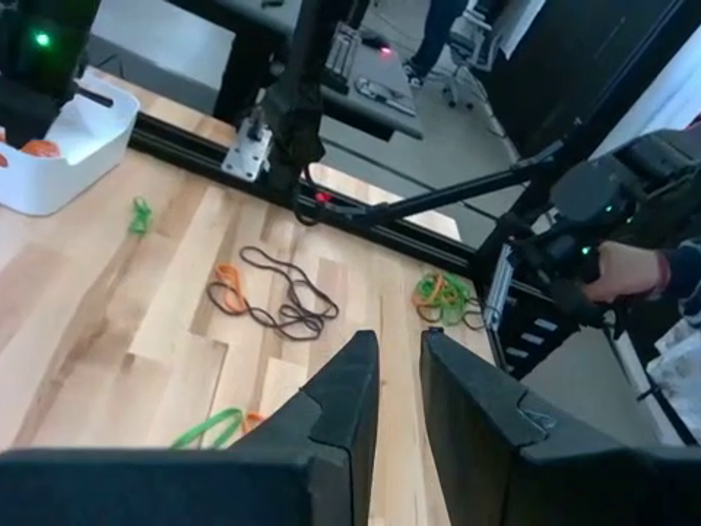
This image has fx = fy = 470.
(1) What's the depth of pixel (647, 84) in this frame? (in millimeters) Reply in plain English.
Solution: The estimated depth of pixel (647, 84) from the camera is 586 mm.
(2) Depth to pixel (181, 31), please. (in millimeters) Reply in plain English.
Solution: The range from the camera to pixel (181, 31) is 3279 mm.
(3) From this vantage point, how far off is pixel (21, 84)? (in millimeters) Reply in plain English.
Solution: The camera sees pixel (21, 84) at a depth of 425 mm.
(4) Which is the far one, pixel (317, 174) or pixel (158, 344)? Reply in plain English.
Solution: In terms of distance to the camera, between pixel (317, 174) and pixel (158, 344) the larger belongs to pixel (317, 174).
